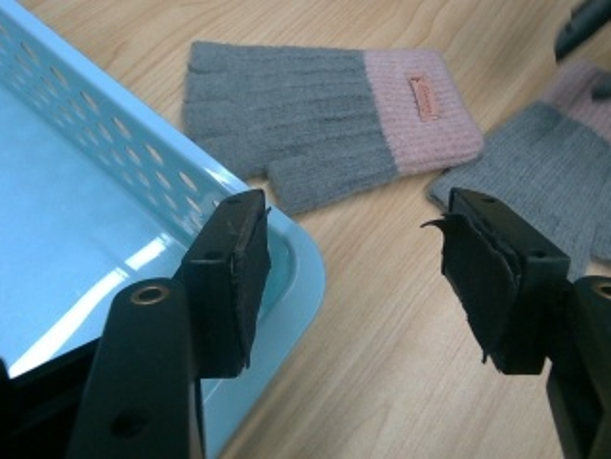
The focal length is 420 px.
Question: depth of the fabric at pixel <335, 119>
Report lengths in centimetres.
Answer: 22.2 cm.

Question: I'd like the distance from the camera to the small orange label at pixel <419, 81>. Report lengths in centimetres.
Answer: 23.7 cm.

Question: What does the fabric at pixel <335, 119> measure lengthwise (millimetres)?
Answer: 159 mm.

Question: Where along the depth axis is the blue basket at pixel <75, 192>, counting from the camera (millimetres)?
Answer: 196 mm.

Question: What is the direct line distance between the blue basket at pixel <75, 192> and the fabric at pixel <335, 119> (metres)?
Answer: 0.133 m.

